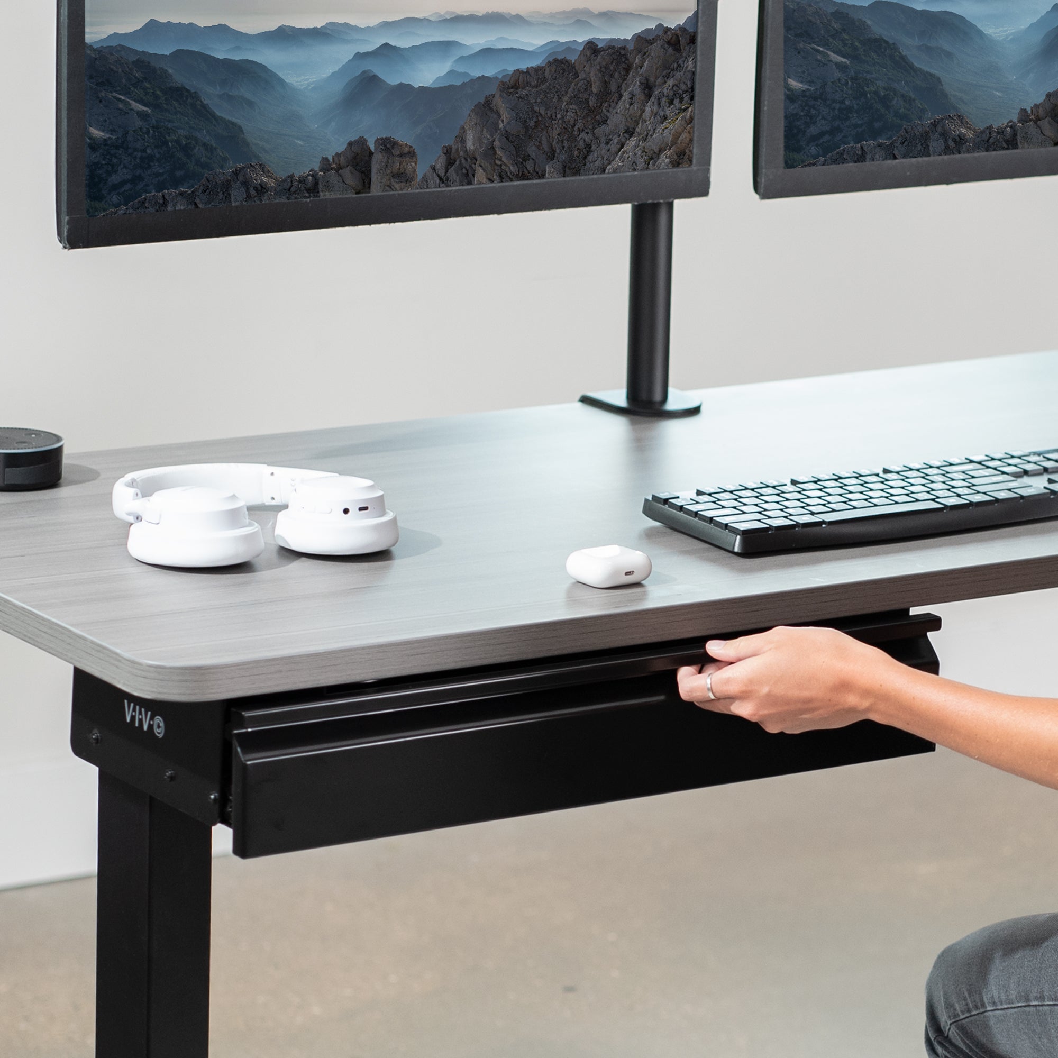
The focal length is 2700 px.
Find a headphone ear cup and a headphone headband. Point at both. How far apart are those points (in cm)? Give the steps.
Headphone ear cup: at (194, 530), depth ≈ 195.2 cm
Headphone headband: at (213, 476), depth ≈ 214.1 cm
Gap across the image ≈ 4.4 cm
Depth gap = 214.1 − 195.2 = 18.9 cm
Straight-line distance = √(gap across the image² + depth gap²) = √(4.4² + 18.9²) = 19.4 cm
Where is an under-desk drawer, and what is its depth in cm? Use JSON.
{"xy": [516, 745], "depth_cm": 190.9}
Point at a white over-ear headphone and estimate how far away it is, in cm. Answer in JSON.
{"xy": [223, 520], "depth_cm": 196.1}
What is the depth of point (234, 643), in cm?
182.2
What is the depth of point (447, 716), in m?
1.891
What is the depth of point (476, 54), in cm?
230.3
